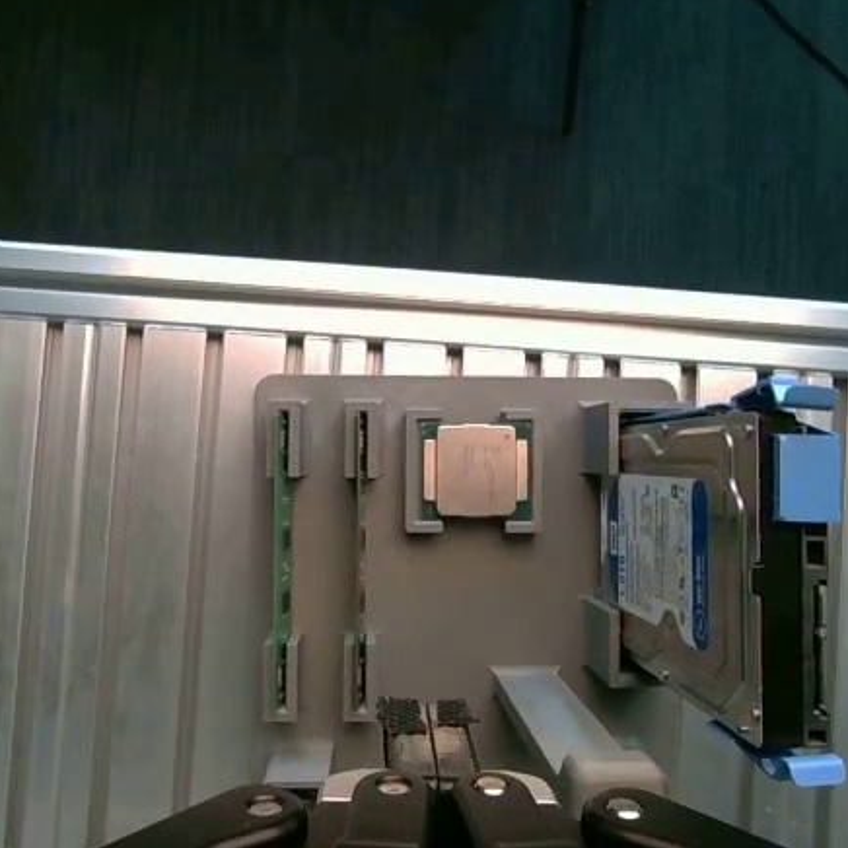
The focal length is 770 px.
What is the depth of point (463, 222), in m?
1.264
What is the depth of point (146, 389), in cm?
37.9
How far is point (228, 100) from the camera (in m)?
1.261
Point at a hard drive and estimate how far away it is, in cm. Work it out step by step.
Pixel: (716, 582)
Edges: (713, 411), (716, 718)
Size in the image = √((716 − 713)² + (718 − 411)²) = 307 px
Actual size ≈ 10.2 cm
Depth = focal length × actual size ÷ size in the image = 770 × 10.2 ÷ 307 = 25.6 cm
